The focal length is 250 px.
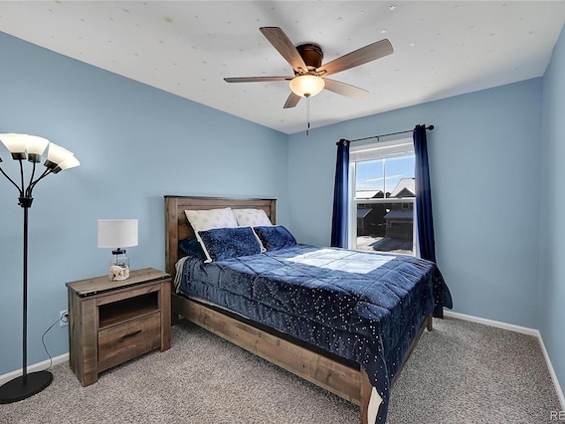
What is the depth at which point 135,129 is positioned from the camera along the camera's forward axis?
2673 mm

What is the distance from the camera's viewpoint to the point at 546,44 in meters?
1.85

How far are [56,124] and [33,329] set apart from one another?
1.67m

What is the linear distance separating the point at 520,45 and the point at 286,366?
310 centimetres

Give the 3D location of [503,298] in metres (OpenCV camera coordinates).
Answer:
(2.38, 0.92, 2.52)

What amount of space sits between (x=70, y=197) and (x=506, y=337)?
14.0 ft

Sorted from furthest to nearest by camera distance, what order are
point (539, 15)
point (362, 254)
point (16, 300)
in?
point (362, 254), point (16, 300), point (539, 15)

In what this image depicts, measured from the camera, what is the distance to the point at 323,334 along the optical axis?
159 centimetres

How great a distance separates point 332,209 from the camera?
385 cm

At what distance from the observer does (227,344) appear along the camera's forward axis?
94.4 inches

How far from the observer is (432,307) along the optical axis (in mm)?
2294

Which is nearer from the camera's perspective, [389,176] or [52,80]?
[52,80]

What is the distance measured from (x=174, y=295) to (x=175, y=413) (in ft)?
4.50

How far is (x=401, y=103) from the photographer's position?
9.95 feet

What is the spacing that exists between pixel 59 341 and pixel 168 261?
1051 millimetres

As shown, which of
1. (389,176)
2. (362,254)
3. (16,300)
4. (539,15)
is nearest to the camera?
(539,15)

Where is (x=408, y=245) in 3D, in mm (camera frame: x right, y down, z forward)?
(1768, 466, 3364)

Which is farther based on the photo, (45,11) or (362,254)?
(362,254)

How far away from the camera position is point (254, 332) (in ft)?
6.65

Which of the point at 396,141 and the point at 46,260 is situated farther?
the point at 396,141

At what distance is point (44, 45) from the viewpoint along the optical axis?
212 cm

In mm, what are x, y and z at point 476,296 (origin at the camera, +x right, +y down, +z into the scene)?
(2211, 953, 2683)

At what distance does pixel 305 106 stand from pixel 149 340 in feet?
9.92
